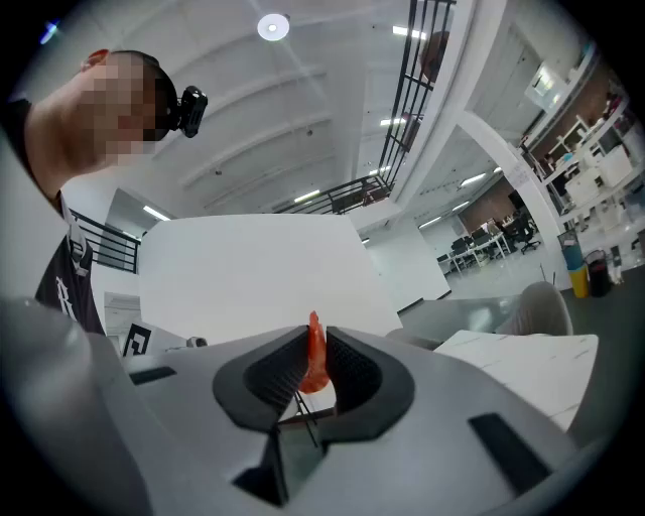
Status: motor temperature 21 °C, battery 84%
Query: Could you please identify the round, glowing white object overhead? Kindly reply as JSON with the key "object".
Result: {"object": "ceiling light"}
Query: quick q: the spot at (206,136) under 5 m from the cam? Return JSON.
Result: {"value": true}
Query: Estimate the distance between the camera and the slim orange-red shrimp at (314,362). (in meters) Return JSON.
Result: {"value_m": 0.10}
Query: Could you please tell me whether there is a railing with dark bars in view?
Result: Yes, there is.
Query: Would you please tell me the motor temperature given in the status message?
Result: 21 °C
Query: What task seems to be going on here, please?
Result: Gripping a small orange-red item
Query: what is distance between the spot at (368,207) and the spot at (343,239)
(in meters) Return JSON.
Result: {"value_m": 2.19}
